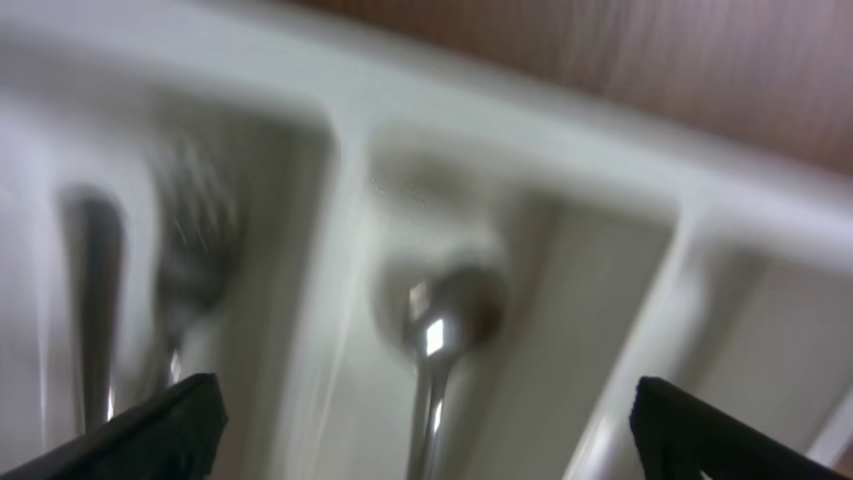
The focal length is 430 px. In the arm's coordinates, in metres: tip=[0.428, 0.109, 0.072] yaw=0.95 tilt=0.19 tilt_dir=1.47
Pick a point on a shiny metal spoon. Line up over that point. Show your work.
Shiny metal spoon: at (455, 302)
Spot straight below the gripper: (391, 263)
Gap right in the image ≈ 0.026 m
Gap up in the image ≈ -0.018 m
Image right, in the arm's axes = (cos(yaw), sin(yaw)) = (cos(0.95), sin(0.95)) = (0.582, 0.813)
Image up, in the arm's axes = (-sin(yaw), cos(yaw)) = (-0.813, 0.582)
Move = gap right * image right + gap up * image up = 0.026 * (0.582, 0.813) + (-0.018) * (-0.813, 0.582) = (0.030, 0.011) m
Target = tip + move = (0.428, 0.109) + (0.030, 0.011) = (0.458, 0.120) m
Distance to move = sqrt(0.030^2 + 0.011^2) = 0.032 m
Lined up before the move (within 0.02 m)? 0.032 >= 0.02, so no
